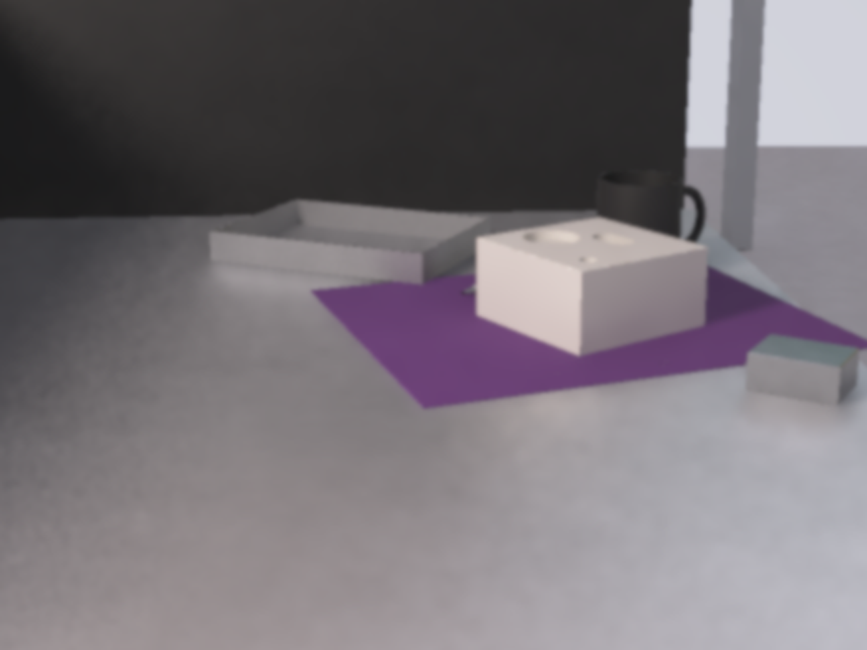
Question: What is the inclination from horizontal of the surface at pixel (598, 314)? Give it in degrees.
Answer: 90

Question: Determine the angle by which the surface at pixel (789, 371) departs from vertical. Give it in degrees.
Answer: 1

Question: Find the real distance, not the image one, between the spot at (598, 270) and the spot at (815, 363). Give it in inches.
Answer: 7.1

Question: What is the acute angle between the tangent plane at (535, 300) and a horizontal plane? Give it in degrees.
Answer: 90

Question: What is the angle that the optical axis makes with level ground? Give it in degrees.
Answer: 17

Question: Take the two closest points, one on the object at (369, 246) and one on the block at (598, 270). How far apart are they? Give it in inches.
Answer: 4.1

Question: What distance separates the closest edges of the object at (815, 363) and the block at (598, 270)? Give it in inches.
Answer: 4.1

